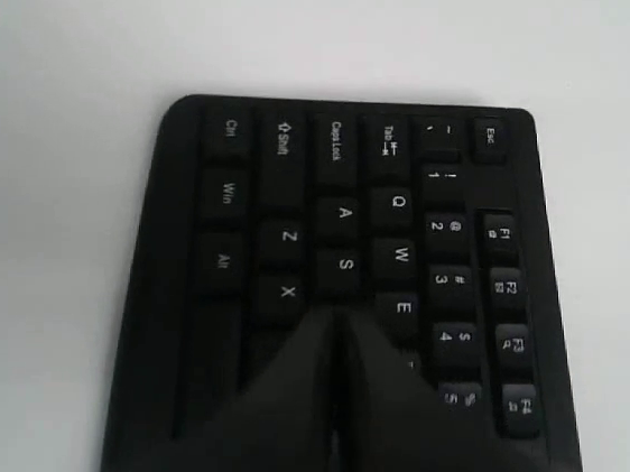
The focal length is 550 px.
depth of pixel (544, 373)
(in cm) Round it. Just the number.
18
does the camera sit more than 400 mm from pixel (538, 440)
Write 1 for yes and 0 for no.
0
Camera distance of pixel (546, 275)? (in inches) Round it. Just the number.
7
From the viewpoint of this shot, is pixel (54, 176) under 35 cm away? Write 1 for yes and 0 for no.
1
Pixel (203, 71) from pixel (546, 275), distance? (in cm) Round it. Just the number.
15
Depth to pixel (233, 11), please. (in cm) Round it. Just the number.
23
